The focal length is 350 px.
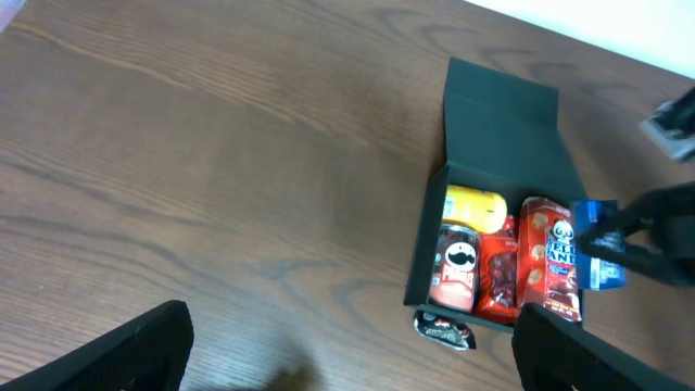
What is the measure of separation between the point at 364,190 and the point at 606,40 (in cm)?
55.1

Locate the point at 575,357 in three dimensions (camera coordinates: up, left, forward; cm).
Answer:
(-3.2, -4.5, 6.9)

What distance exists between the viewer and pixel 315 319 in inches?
17.91

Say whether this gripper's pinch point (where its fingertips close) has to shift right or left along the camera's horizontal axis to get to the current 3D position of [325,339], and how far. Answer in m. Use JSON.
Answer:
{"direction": "left", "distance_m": 0.030}

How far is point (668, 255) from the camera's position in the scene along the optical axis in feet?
0.767

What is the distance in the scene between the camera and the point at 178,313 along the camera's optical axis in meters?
0.091

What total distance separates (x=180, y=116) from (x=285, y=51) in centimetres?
19.3

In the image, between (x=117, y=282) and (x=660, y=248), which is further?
(x=117, y=282)

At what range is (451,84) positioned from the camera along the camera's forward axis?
588mm

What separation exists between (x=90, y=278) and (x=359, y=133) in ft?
1.342

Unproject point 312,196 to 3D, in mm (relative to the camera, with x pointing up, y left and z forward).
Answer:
(0, 53, 504)

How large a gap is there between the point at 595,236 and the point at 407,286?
0.795 feet

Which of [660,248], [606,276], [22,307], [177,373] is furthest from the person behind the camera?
[22,307]

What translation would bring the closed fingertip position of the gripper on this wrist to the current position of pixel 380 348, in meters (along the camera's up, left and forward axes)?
(-0.163, -0.041, 0.359)

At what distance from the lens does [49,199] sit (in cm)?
46.0

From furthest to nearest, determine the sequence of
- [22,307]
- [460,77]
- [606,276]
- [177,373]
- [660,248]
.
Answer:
[460,77], [22,307], [606,276], [660,248], [177,373]

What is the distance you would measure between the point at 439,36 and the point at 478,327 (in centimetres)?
48.1

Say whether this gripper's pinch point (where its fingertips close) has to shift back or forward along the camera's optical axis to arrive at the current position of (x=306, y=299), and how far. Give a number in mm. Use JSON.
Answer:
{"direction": "forward", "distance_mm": 366}

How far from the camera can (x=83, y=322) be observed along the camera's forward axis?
16.65 inches

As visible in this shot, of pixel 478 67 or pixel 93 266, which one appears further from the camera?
pixel 478 67

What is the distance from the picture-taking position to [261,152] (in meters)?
0.514

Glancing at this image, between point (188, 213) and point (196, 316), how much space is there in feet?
0.443

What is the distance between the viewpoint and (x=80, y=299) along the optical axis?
16.92 inches

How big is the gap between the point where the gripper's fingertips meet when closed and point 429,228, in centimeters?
38.9

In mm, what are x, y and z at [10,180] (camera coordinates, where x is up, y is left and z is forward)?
(20, 448, 461)

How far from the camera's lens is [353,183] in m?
0.517

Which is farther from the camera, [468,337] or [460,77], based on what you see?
[460,77]
